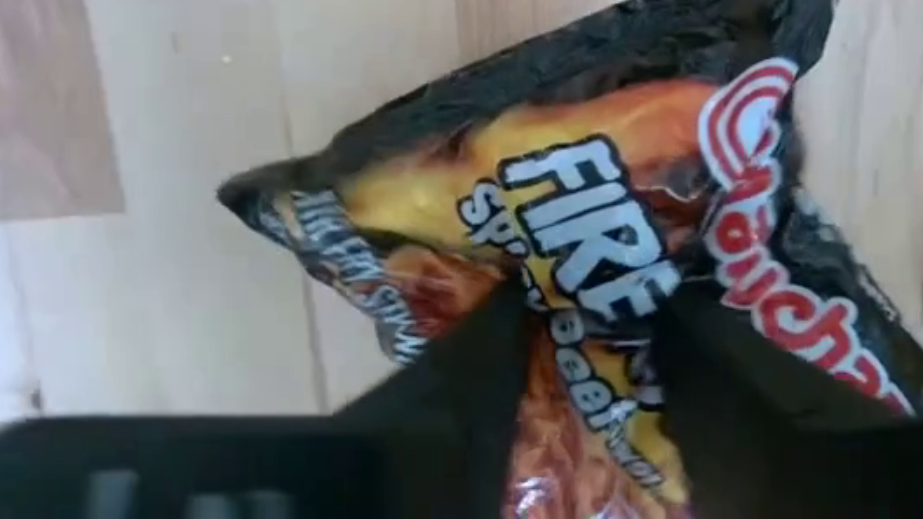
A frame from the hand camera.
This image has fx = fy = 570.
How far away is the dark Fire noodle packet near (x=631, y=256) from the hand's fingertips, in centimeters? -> 2.0 centimeters
